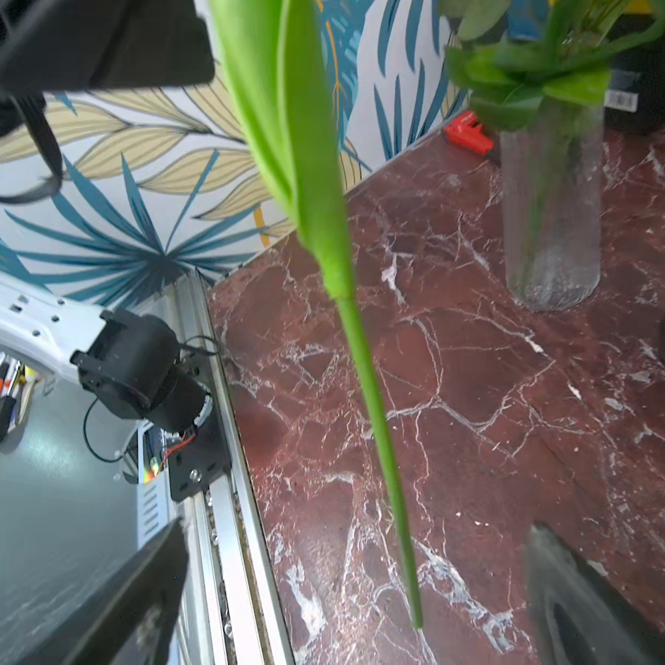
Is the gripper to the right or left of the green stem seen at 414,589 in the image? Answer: left
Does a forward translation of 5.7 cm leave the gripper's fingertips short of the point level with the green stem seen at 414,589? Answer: Yes.
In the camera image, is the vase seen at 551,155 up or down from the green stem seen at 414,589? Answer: up
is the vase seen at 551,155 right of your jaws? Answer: Yes.
